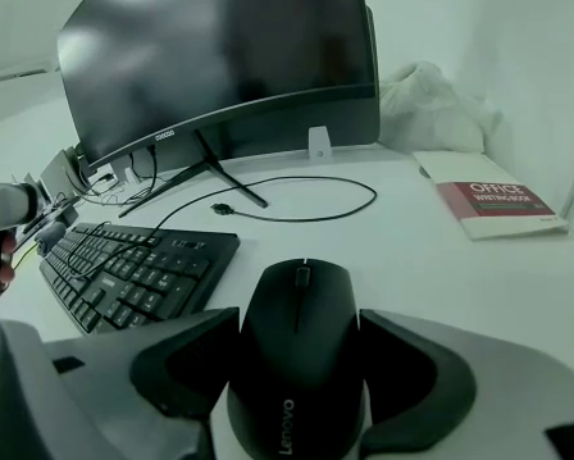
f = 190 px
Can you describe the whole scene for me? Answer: A white desk holds a curved monitor that appears to be off, a black keyboard, a loose black cable and a writing book with a red band on its cover. In the foreground, a gripper is around a black Lenovo mouse. A whitish plastic bag sits at the back right, and there is a clutter of cables at the left.
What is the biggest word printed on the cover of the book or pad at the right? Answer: Office
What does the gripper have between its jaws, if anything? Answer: The gripper has a black computer mouse between its jaws.
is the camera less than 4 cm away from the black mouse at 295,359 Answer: No
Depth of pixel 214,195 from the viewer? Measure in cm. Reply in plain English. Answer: I'd estimate 29.2 cm.
